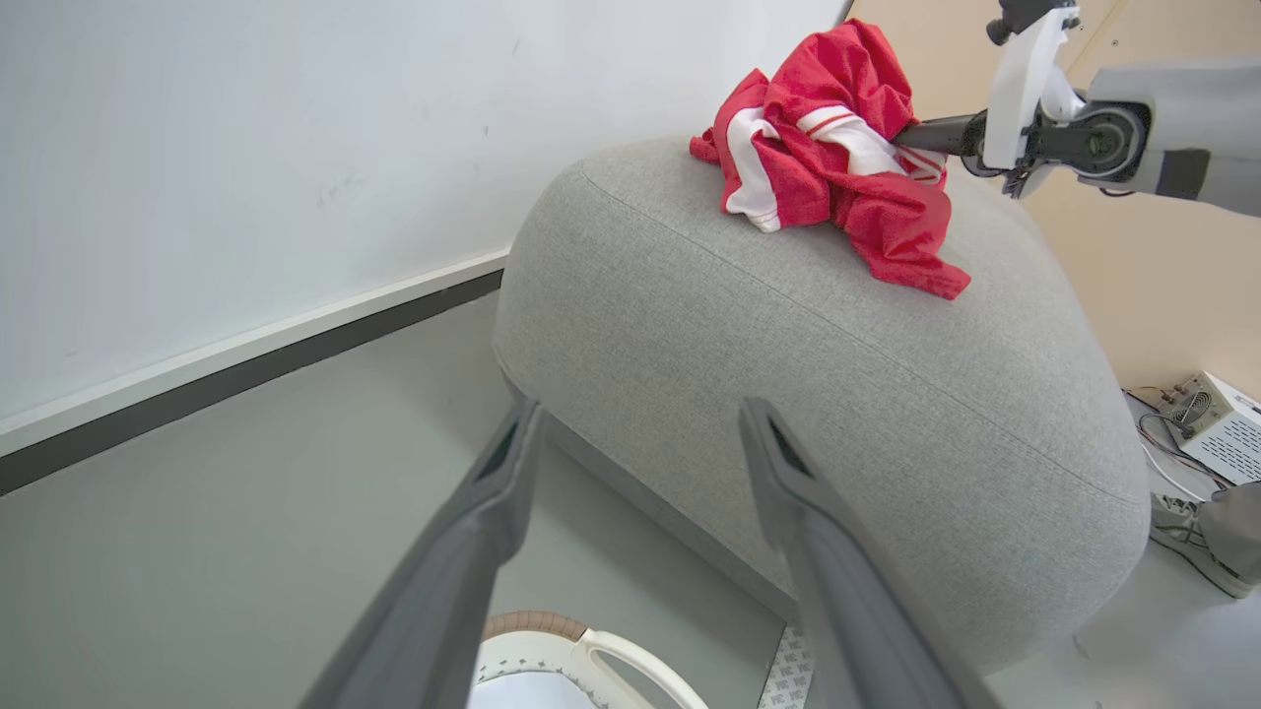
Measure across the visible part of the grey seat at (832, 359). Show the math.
Actual span ≈ 51.4 cm
Endpoints: (578, 164), (1121, 581)
Span in pixels = √((1121 - 578)² + (581 - 164)²) = 685 px
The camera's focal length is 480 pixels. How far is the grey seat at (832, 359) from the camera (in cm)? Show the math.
Depth = focal length × actual span / span in pixels = 480 × 51.4 / 685 = 36.0 cm
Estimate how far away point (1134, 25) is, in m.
1.001
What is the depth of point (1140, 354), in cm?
125.4
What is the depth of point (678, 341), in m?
0.375
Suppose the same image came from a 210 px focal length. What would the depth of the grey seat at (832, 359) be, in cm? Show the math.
Depth = focal length × actual span / span in pixels = 210 × 51.4 / 685 = 15.8 cm
